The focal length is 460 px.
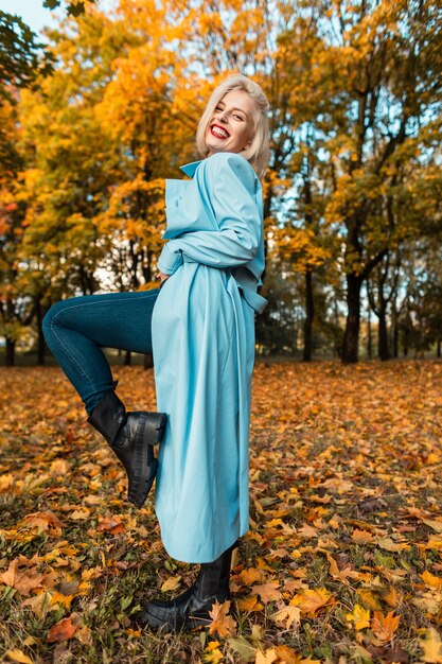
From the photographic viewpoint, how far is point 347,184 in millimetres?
10172

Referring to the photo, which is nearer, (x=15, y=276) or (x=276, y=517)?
(x=276, y=517)

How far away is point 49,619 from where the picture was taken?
183 centimetres

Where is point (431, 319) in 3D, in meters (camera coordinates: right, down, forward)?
(10.12, -0.58, 21.88)

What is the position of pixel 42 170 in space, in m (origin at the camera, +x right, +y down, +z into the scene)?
(-4.72, -4.28, 12.08)

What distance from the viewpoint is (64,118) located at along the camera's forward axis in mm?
11672

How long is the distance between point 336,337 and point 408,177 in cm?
1225

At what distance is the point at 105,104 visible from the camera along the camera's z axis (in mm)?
10594

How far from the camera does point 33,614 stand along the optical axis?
1.85 metres

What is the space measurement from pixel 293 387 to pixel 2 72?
6838mm

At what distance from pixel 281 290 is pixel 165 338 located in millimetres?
22655

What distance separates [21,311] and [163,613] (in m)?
22.2

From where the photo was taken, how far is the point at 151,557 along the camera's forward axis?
7.82 ft

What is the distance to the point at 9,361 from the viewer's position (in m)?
18.4

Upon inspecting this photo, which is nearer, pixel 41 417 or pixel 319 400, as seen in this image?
pixel 41 417

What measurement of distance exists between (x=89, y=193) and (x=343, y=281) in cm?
1122

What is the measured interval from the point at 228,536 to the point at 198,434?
1.46 feet

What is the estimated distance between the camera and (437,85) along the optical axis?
417 inches

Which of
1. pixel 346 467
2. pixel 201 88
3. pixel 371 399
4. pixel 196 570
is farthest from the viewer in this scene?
pixel 201 88

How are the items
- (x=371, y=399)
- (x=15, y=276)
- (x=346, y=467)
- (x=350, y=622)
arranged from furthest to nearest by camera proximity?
1. (x=15, y=276)
2. (x=371, y=399)
3. (x=346, y=467)
4. (x=350, y=622)

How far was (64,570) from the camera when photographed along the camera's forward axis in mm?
2229

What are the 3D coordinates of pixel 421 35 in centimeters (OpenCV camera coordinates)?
(427, -632, 973)

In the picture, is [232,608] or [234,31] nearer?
[232,608]
